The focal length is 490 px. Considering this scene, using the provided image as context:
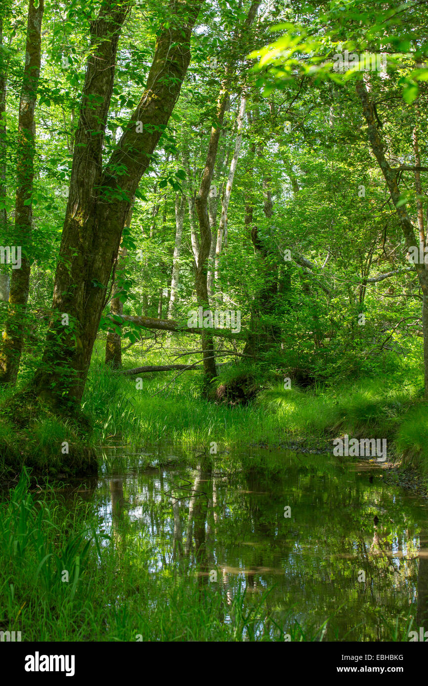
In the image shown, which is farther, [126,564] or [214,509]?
[214,509]

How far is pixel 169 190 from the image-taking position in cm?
2159

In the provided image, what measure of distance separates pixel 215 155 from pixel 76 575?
36.5 feet

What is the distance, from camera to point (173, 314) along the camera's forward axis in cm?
1967

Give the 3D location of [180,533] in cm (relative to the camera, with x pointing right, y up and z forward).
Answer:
(-29, -167, 433)

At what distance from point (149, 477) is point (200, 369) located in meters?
8.12

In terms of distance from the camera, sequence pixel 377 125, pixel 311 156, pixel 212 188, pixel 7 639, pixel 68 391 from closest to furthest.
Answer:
pixel 7 639, pixel 68 391, pixel 377 125, pixel 212 188, pixel 311 156

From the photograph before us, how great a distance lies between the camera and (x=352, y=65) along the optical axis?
3572 millimetres

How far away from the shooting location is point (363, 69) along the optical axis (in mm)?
3076

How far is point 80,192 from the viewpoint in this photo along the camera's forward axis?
19.9ft

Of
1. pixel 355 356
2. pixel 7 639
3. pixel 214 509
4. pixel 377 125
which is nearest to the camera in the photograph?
pixel 7 639

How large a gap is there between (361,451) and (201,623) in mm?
6190

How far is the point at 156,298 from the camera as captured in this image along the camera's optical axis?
3083 centimetres

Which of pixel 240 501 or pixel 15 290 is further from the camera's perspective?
pixel 15 290

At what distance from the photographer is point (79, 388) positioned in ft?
20.6

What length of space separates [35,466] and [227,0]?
6311 millimetres

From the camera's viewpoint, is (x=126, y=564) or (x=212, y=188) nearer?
(x=126, y=564)

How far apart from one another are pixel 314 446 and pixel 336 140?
524 centimetres

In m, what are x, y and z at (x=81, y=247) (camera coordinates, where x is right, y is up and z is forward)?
(-1.63, 1.17, 6.07)

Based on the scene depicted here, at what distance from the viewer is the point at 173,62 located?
20.9ft

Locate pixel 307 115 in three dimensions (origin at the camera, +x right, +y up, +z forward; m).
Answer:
(1.43, 3.51, 7.60)

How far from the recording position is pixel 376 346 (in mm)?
8867
